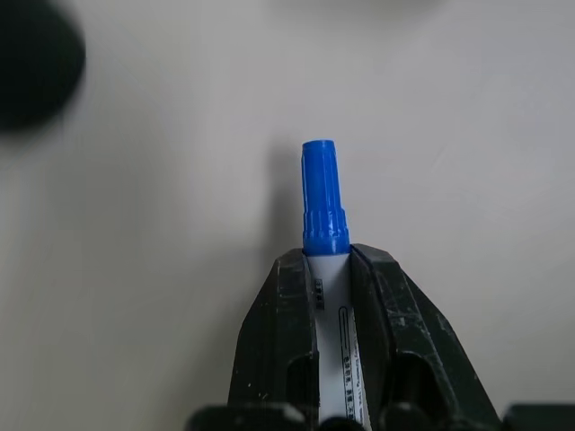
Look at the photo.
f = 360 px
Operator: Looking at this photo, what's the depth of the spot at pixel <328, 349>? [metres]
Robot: Depth: 0.092 metres.
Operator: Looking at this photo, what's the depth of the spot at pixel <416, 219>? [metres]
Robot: Depth: 0.119 metres.
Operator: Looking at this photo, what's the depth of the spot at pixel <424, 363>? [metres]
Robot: Depth: 0.060 metres.
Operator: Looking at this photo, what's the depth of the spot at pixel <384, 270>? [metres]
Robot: Depth: 0.080 metres.
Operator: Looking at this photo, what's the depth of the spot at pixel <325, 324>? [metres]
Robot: Depth: 0.092 metres.
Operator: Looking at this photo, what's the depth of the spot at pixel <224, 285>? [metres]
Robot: Depth: 0.121 metres.
